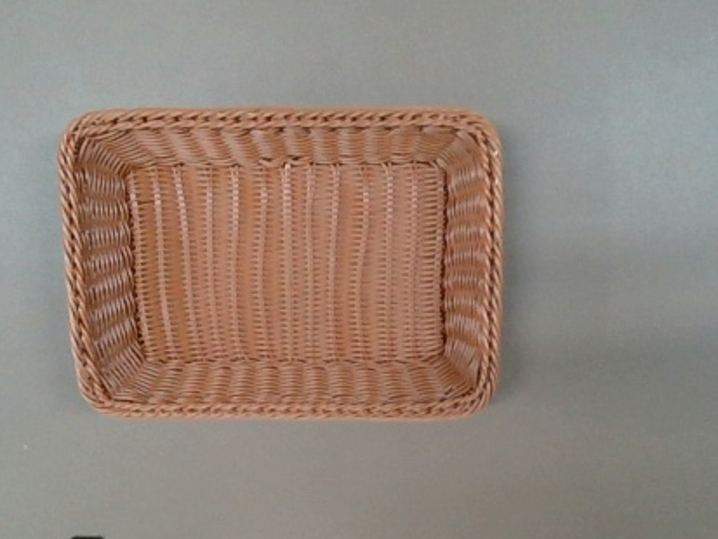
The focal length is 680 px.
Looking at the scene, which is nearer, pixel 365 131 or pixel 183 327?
pixel 365 131

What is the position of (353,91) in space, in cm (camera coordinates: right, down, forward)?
(-0.5, -15.0, 58.3)

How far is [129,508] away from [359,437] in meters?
0.225

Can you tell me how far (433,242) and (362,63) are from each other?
16.2 cm

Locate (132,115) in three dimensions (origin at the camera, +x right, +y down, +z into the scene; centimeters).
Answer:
(-17.2, -11.6, 52.0)

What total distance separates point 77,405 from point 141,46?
1.052 ft

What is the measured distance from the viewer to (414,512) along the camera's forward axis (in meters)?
0.611

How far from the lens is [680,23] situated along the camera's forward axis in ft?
1.912

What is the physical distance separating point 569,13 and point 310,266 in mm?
303

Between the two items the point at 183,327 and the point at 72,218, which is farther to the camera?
the point at 183,327

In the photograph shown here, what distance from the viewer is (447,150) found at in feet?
1.836

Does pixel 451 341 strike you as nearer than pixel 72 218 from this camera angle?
No

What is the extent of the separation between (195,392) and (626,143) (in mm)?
425

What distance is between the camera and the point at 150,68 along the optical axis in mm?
580

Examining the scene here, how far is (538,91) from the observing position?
0.585 meters

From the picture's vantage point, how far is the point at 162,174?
582mm

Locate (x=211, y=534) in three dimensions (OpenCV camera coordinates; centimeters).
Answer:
(-13.9, 24.9, 61.1)

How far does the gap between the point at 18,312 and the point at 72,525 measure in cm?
20.6

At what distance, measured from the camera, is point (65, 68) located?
0.578m

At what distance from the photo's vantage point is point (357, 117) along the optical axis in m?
0.523

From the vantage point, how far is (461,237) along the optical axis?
0.568 metres
